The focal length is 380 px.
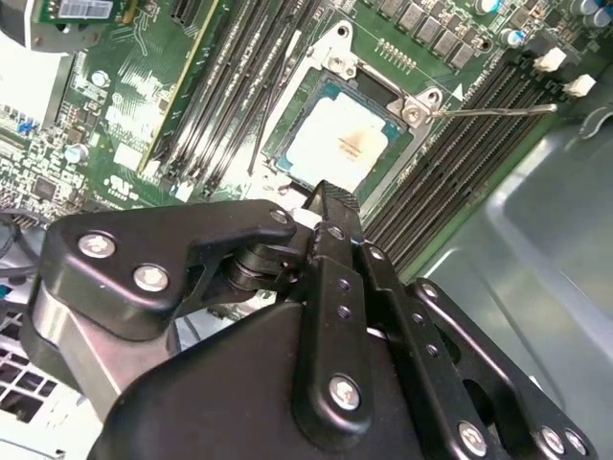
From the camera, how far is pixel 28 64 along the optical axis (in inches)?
7.30

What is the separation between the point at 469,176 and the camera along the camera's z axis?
21.5 cm

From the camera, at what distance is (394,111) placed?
0.198 m

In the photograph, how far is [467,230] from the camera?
0.740 feet

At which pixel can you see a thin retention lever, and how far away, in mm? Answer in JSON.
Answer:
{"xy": [490, 109], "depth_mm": 188}

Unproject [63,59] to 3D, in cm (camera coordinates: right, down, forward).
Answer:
(-12.0, -8.3, 18.6)

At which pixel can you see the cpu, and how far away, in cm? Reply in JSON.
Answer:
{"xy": [340, 144], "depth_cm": 20.1}

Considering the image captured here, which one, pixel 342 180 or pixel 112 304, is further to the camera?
pixel 342 180

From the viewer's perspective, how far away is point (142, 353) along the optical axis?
0.069 metres

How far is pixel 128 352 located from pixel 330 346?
0.037 metres

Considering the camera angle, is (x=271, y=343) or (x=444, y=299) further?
(x=444, y=299)

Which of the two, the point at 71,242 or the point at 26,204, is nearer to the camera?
the point at 71,242

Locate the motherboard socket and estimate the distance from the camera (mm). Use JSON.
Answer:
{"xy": [306, 106], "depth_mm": 196}

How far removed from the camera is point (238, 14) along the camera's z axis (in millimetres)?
179

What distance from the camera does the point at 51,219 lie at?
236 mm

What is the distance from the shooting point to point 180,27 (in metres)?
0.184

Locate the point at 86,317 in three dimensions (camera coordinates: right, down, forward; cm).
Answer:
(-4.0, 1.6, 6.9)

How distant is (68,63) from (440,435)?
22.4 cm

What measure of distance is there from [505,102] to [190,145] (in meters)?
0.168

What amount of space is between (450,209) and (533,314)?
79mm
